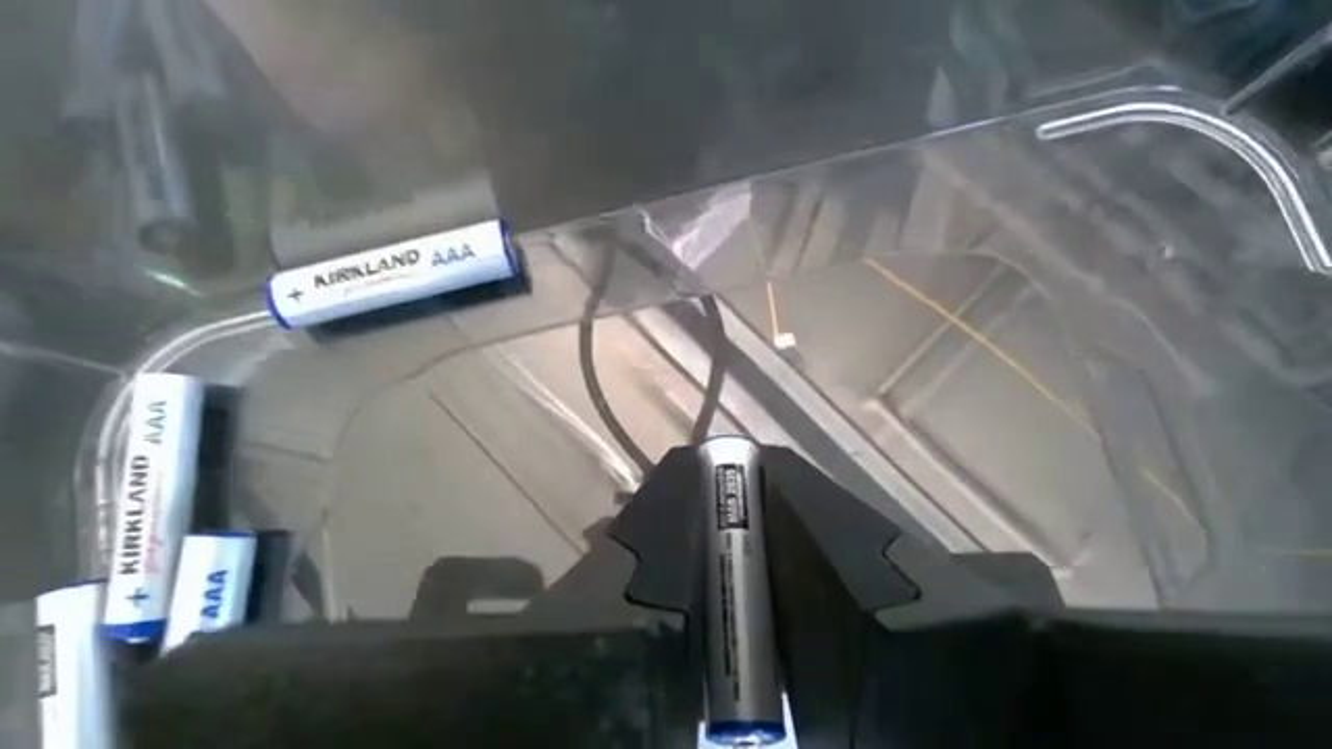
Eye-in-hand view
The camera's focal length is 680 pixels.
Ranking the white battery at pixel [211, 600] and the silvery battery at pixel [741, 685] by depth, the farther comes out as the white battery.
